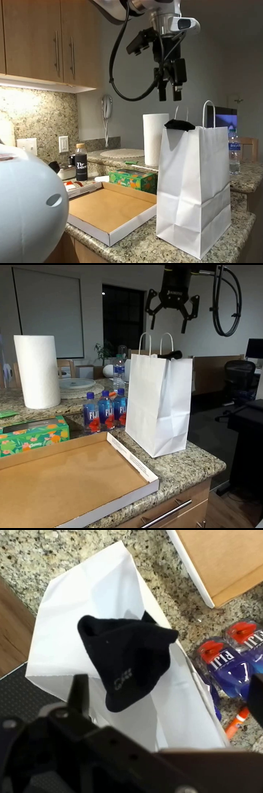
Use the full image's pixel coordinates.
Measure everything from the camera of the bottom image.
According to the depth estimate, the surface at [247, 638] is 55.9 cm from the camera.
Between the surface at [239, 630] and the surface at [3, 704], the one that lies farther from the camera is the surface at [3, 704].
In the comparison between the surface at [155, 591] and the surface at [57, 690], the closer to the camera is the surface at [57, 690].
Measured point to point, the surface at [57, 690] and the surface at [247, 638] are 42.2 cm apart.
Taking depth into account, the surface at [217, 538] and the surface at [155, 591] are 14.1 cm apart.
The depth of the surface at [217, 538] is 53.7 cm.
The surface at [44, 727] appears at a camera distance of 11.2 cm.
